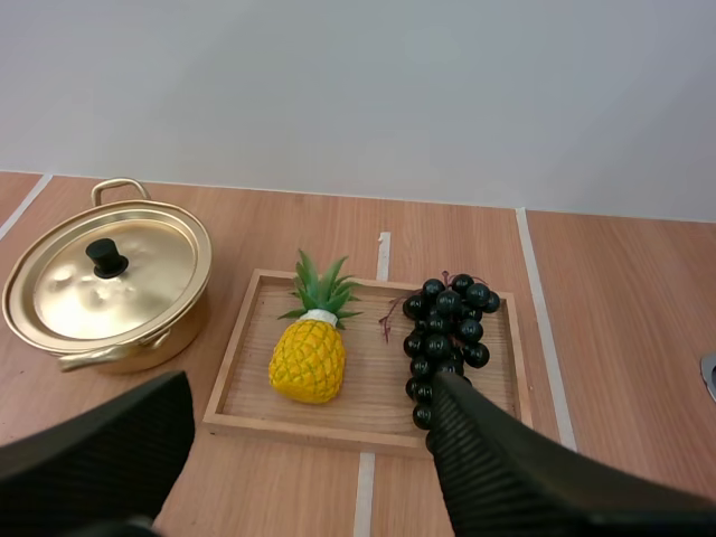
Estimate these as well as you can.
What's the range from the camera to the spot at pixel (555, 69)? Answer: About 40.7 centimeters.
i need the depth for the spot at pixel (478, 121) Answer: Around 45.6 centimeters.
How far into the scene is the spot at pixel (320, 99), counting from the camera? Answer: It's 45.4 centimeters away.
Which is farther away in this picture, the spot at pixel (28, 186) or the spot at pixel (77, 379)? Answer: The spot at pixel (28, 186) is further.
Give me the depth of the spot at pixel (509, 123). Answer: Estimated at 45.4 centimeters.
Based on this photo, what's the distance between the spot at pixel (478, 121) and the spot at pixel (77, 379)? Answer: 46.3 centimeters
Estimate how far from the lens the spot at pixel (608, 114) is. Answer: It's roughly 43.6 centimeters from the lens.
